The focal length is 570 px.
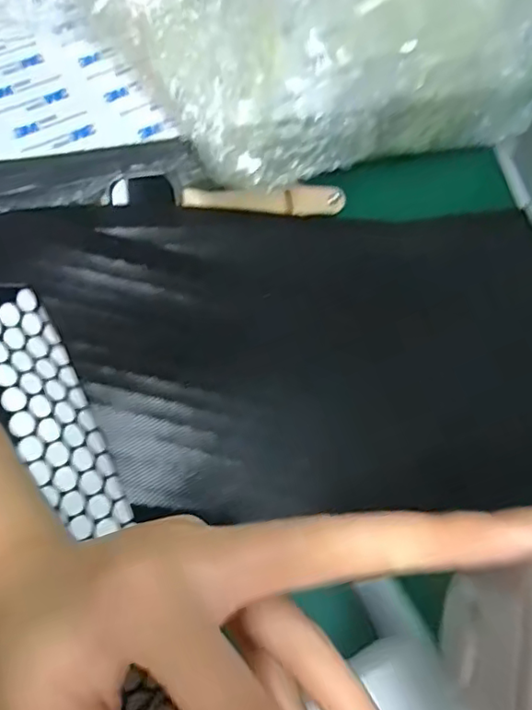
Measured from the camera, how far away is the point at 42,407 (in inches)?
8.95

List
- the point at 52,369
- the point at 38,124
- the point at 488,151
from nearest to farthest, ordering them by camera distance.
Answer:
the point at 52,369
the point at 38,124
the point at 488,151

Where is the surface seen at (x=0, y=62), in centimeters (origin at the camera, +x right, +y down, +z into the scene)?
(-14.0, -15.2, 29.6)

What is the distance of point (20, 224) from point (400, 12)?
224 mm

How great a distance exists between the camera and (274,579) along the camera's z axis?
5.01 inches

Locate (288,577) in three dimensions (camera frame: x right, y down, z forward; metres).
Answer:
(0.004, 0.050, 0.127)

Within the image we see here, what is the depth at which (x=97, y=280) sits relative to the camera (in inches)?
11.67

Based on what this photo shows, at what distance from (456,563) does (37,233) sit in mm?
253

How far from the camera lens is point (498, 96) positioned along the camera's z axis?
1.108 ft

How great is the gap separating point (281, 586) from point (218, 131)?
228mm

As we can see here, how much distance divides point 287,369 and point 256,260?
0.214 ft

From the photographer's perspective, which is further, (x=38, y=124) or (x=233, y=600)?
(x=38, y=124)

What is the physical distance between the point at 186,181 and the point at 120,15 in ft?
0.287

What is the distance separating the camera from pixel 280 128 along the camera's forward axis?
304 mm

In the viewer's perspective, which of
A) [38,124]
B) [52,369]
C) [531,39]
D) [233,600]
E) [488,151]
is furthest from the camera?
[488,151]

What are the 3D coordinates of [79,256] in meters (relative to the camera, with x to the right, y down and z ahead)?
(-0.099, -0.051, 0.293)

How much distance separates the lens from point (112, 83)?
1.000ft

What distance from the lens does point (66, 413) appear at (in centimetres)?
23.4

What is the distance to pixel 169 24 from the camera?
29.3cm

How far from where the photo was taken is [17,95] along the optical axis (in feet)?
0.950

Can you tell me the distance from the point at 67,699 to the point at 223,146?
0.247m

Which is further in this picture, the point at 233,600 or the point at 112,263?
the point at 112,263

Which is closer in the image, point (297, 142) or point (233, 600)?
point (233, 600)
